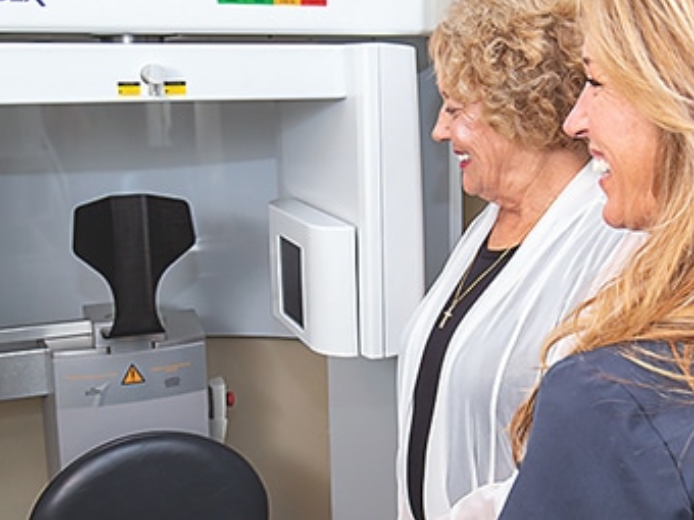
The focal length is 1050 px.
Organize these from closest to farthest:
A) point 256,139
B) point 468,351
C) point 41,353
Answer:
point 468,351 → point 41,353 → point 256,139

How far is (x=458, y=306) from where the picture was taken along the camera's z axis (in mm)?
1338

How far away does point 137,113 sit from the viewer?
6.68ft

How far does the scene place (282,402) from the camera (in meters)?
2.26

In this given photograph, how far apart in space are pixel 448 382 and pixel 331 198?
1.50 feet

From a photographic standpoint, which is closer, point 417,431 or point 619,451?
point 619,451

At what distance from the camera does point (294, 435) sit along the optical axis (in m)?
2.29

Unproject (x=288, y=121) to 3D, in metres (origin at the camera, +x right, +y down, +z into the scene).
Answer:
(-0.10, -0.24, 1.83)

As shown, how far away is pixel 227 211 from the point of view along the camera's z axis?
2.12 meters

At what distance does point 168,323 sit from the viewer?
1.95 m

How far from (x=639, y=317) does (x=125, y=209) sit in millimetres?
1057

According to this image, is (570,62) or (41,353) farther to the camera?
(41,353)

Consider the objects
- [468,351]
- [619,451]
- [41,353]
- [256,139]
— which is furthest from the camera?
[256,139]

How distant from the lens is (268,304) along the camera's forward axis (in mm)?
2177

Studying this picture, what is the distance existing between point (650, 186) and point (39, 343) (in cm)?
128

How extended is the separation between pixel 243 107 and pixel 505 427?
108cm

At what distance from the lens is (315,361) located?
2265 mm

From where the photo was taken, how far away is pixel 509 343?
121 centimetres

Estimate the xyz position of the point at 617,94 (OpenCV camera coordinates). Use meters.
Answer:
(0.21, -0.13, 0.82)

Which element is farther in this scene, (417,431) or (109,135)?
(109,135)

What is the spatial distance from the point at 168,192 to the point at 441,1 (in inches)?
30.7

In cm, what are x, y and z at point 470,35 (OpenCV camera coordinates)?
(16, -28, 132)

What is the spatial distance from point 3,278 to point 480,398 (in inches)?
43.9
